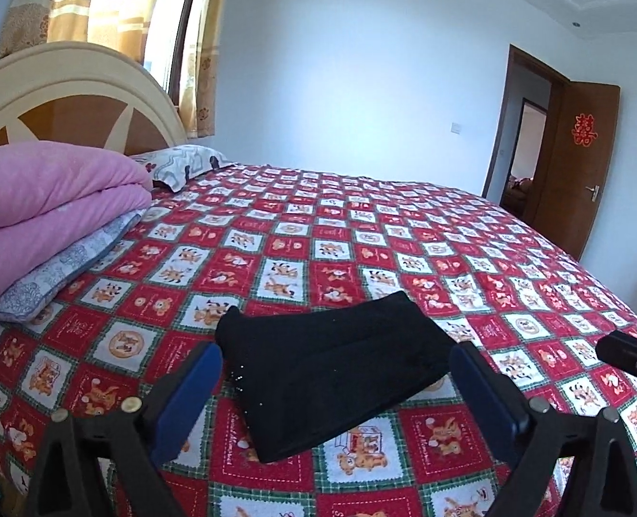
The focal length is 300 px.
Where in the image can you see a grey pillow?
[70,270]

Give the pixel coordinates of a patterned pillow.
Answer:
[185,164]

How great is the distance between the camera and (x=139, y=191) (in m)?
0.59

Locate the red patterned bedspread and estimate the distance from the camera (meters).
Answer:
(391,241), 0.735 meters

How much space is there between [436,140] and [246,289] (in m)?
2.35

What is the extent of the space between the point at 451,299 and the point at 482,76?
251.1 cm

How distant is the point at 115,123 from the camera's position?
33.46 inches

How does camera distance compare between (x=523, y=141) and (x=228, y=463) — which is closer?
(x=228, y=463)

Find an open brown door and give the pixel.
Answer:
(577, 160)

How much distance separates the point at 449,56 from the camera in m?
1.87

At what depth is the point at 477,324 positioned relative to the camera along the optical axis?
45.5cm

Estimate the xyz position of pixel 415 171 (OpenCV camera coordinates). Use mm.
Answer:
(837, -756, 2355)

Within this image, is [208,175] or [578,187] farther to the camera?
[578,187]

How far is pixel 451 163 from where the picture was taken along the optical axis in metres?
2.32

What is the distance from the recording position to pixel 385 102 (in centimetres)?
209.3

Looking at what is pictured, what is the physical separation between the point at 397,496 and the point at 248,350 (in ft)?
0.68

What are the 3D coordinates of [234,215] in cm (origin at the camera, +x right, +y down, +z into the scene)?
(-21.6, -11.0, 72.8)

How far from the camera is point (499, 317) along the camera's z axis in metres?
0.47

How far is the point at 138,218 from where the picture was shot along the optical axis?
608 millimetres

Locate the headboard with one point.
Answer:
(55, 97)

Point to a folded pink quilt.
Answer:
(41, 207)

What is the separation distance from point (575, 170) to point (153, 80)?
3307 mm
